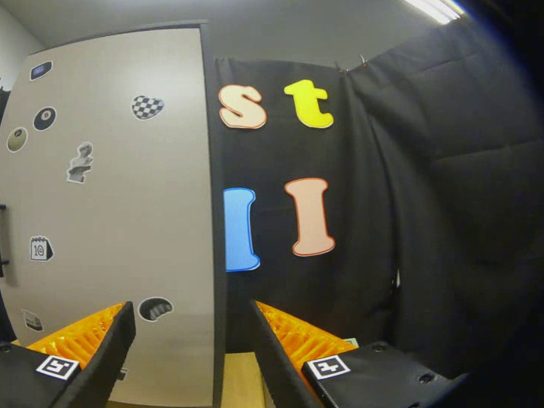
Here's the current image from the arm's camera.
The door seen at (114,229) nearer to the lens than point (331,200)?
yes

